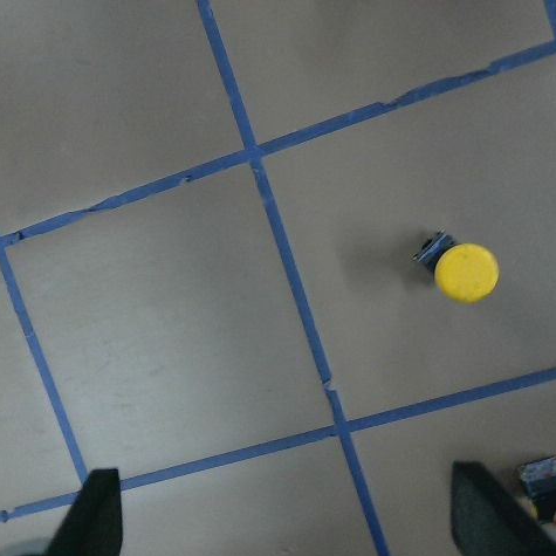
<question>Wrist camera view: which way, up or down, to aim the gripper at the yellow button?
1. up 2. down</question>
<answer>1. up</answer>
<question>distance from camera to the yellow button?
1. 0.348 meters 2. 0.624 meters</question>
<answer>1. 0.348 meters</answer>
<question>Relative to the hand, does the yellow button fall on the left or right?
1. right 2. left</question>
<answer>1. right</answer>
